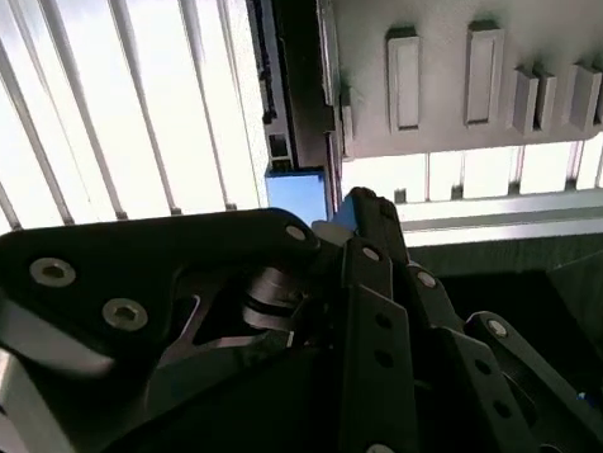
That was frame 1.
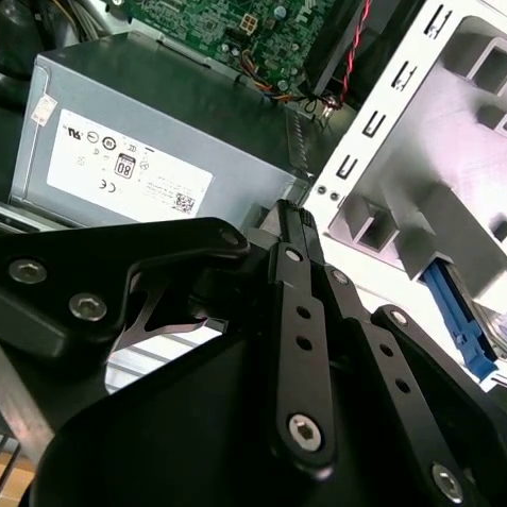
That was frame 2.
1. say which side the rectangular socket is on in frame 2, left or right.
right
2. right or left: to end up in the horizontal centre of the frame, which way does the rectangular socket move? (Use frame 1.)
left
